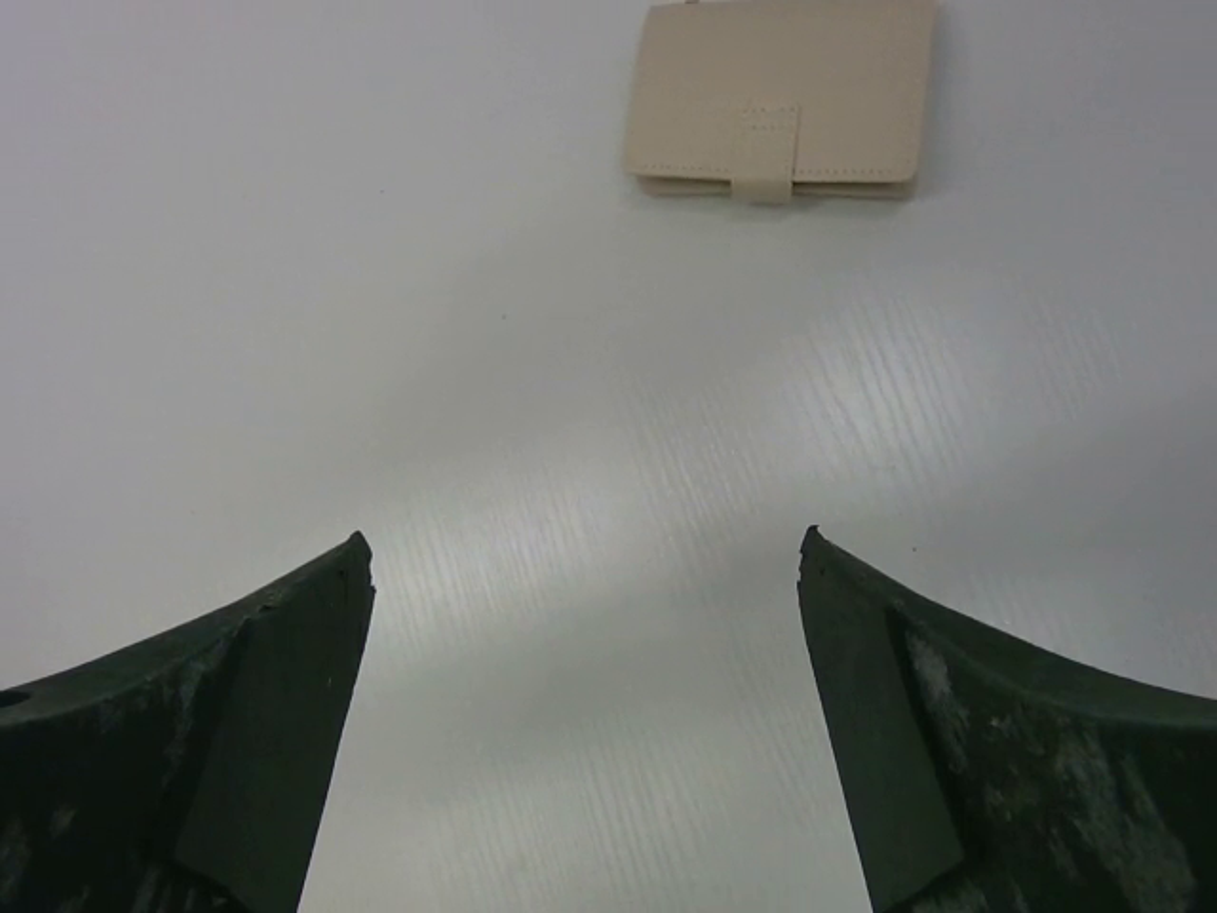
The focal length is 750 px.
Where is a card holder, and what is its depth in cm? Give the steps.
Location: (767, 99)
Opposite edges: (632, 101), (925, 101)
Apparent span = 925 - 632 = 293 px
Real span ~ 10.4 cm
Depth = focal length * real span / apparent span = 750 * 10.4 / 293 = 26.6 cm
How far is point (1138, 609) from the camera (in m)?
0.247
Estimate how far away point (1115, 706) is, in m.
0.067
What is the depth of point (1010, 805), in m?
0.071
